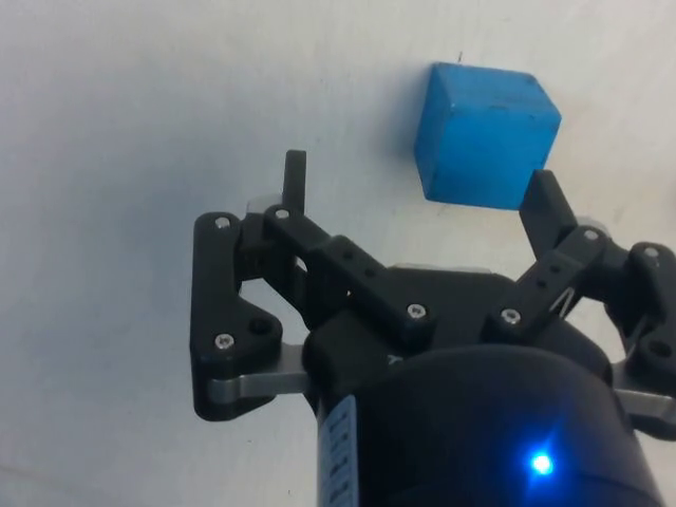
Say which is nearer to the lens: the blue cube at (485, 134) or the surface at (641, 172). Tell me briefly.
The nearer one is the blue cube at (485, 134).
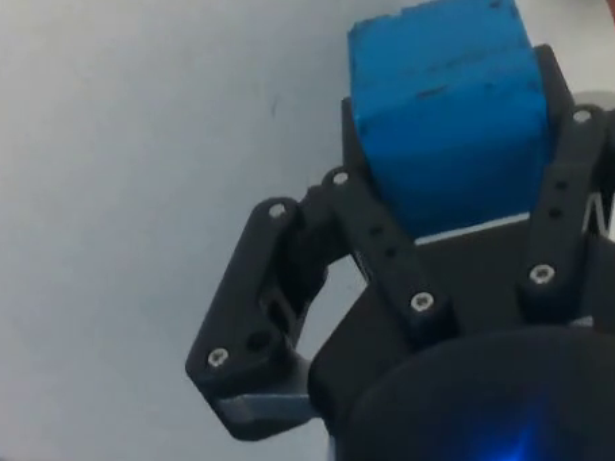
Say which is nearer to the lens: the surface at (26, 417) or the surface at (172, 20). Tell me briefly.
The nearer one is the surface at (172, 20).
